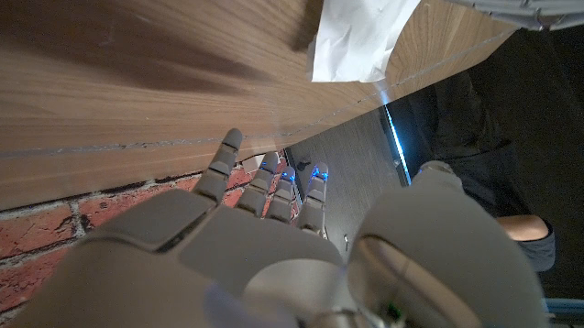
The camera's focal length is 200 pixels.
Operator: Need to know how much deeper the spot at (383, 131) is than the spot at (61, 148). Report lengths in cm. Answer in a sentence.
Robot: The spot at (383, 131) is more remote from the camera than the spot at (61, 148) by 158.5 cm.
Operator: Tell me the distance from the camera to the spot at (301, 153). Report lengths in cm. Answer in a sentence.
Robot: The distance between the lens and the spot at (301, 153) is 208.6 cm.
Operator: If you measured straight from the spot at (57, 148) to the spot at (239, 104) with a ruler, what would you get? Report lengths in cm. Answer in a sentence.
Robot: The spot at (57, 148) and the spot at (239, 104) sit about 17.1 cm from each other.
